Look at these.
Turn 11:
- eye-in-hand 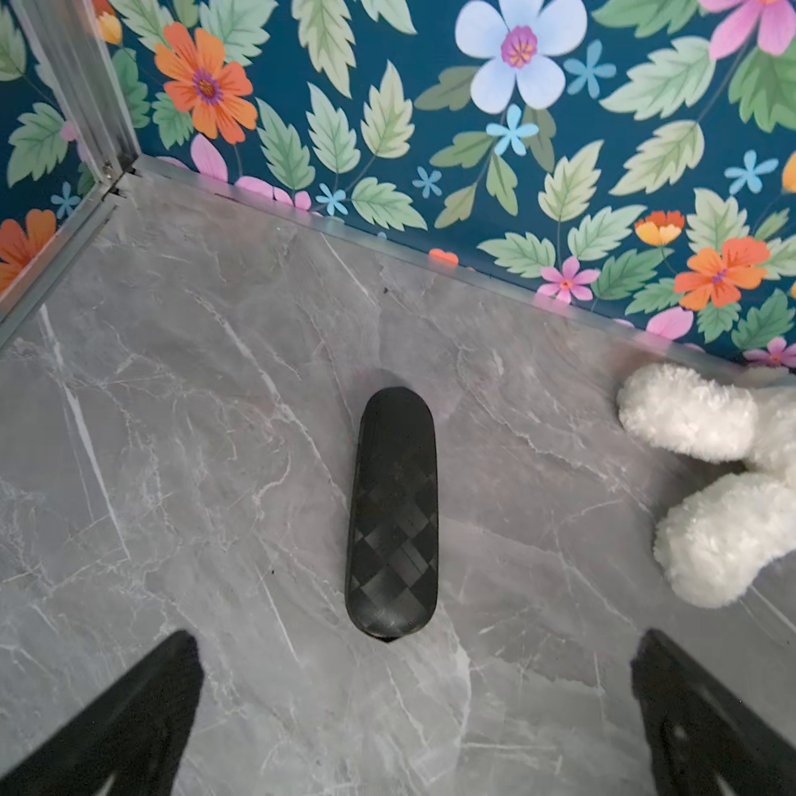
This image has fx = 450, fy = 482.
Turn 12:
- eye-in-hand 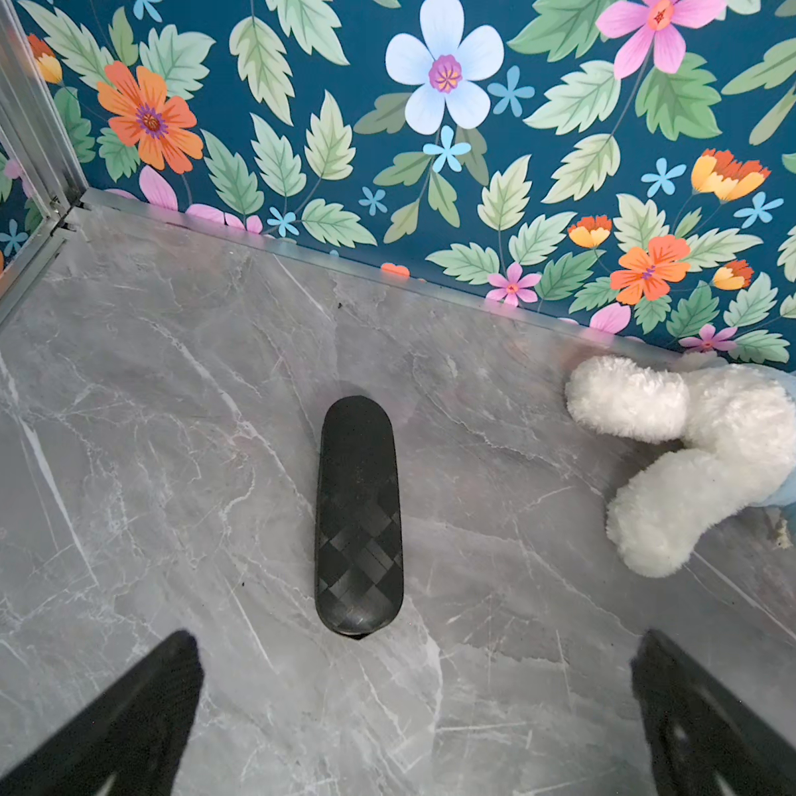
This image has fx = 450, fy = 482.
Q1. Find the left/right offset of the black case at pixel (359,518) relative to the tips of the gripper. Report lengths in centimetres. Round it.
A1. 5 cm to the left

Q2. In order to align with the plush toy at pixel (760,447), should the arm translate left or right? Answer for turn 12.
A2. right

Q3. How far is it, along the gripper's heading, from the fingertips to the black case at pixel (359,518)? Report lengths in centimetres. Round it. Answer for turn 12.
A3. 18 cm

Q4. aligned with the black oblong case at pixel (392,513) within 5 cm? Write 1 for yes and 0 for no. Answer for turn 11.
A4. 0

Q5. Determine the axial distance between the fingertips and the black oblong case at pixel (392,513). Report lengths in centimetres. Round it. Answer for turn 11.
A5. 17 cm

